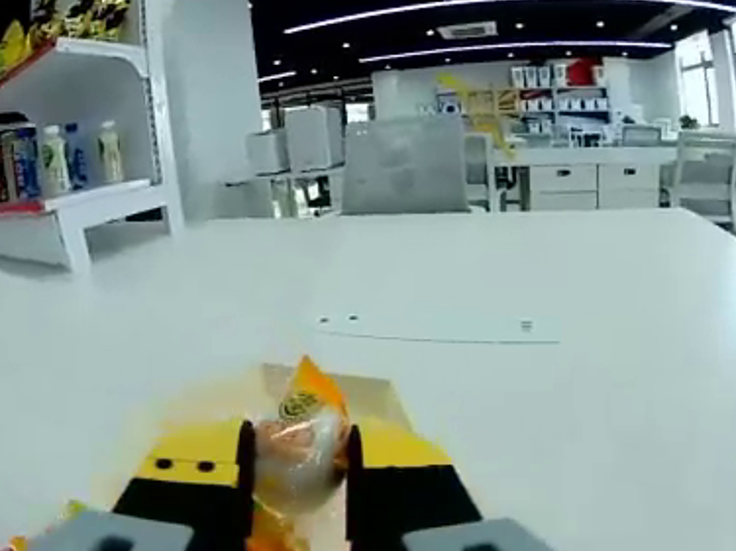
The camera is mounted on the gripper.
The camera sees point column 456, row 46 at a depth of 5.05 m.
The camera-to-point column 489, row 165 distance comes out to 2.09 m.
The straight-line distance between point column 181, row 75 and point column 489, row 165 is 2.11 m.
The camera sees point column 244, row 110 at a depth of 3.13 m.
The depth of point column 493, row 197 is 2.16 m.
